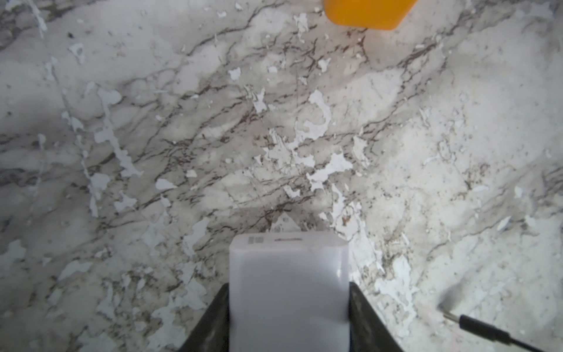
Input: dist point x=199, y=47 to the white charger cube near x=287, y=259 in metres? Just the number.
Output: 0.108
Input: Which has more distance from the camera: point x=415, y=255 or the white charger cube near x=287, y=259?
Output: point x=415, y=255
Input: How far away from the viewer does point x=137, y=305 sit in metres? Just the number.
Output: 0.094
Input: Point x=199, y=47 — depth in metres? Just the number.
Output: 0.104
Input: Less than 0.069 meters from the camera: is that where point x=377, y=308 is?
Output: nope
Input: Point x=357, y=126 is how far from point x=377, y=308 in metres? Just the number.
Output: 0.096
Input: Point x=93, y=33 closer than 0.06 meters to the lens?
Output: nope
